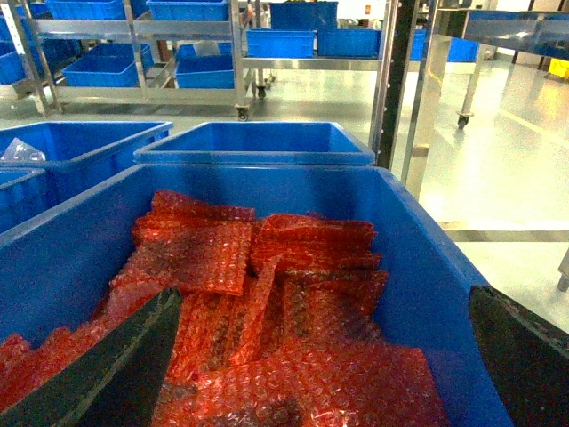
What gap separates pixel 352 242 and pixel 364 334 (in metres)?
0.112

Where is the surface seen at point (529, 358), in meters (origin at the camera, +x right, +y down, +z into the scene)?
(0.053, 0.031, 0.079)

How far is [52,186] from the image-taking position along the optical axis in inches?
19.61

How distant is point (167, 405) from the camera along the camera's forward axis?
0.737 feet

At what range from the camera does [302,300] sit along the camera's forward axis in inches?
14.32

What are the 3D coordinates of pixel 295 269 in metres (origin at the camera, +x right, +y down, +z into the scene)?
(0.005, 0.054, 0.393)

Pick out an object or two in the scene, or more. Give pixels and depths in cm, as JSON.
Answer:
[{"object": "steel post", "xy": [391, 80], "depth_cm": 70.0}]

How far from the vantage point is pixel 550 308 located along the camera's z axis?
88.6 centimetres

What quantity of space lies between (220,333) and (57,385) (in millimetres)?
247

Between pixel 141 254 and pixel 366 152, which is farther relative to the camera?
pixel 366 152

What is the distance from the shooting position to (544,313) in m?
0.873

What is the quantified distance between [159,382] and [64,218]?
0.294m

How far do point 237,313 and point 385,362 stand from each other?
14.1cm

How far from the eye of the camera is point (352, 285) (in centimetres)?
39.6

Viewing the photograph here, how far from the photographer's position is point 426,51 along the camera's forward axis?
0.670 meters

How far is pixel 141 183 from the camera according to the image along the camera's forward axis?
47.3cm

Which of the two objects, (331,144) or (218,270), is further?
(331,144)

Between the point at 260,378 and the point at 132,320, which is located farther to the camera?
the point at 260,378
